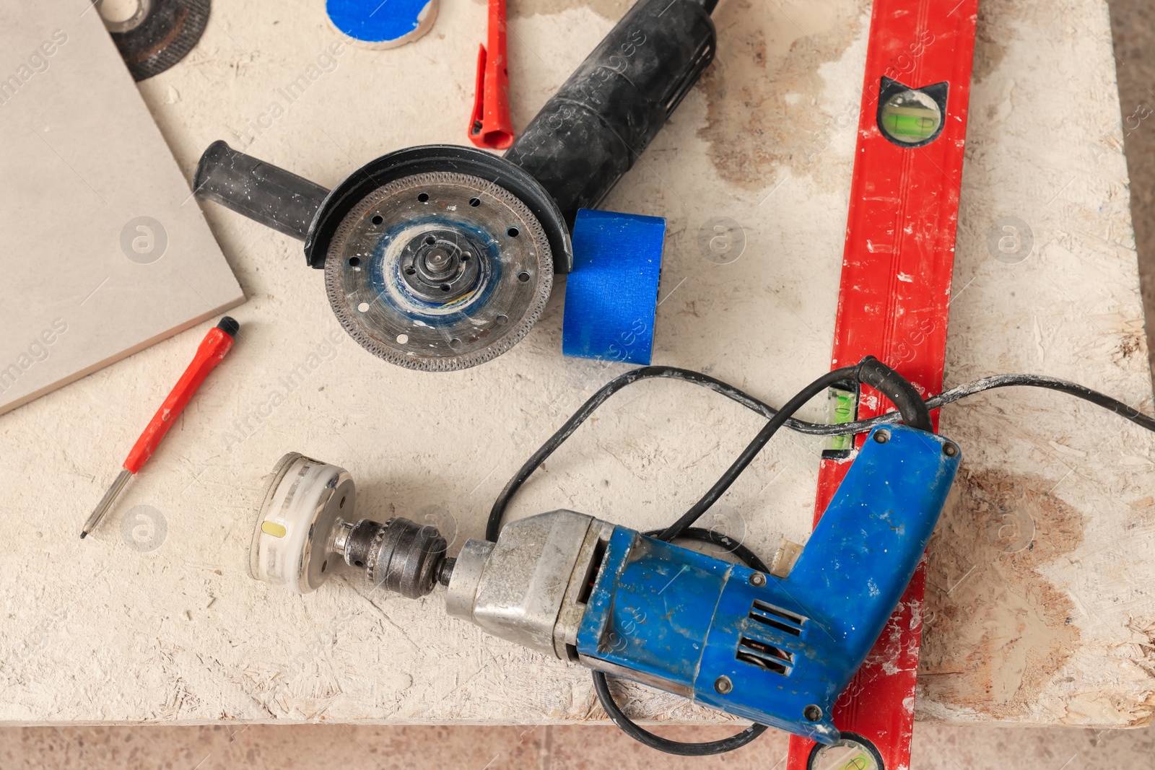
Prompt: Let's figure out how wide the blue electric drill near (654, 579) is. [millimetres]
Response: 159 mm

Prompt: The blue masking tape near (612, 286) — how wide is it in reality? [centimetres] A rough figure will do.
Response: 5 cm

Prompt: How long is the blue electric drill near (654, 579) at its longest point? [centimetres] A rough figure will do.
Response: 33 cm

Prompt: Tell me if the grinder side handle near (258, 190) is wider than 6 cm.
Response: nope

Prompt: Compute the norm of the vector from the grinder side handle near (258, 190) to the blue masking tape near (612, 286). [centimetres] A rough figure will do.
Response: 22 cm

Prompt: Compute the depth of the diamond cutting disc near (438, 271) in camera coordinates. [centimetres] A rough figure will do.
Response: 57 cm

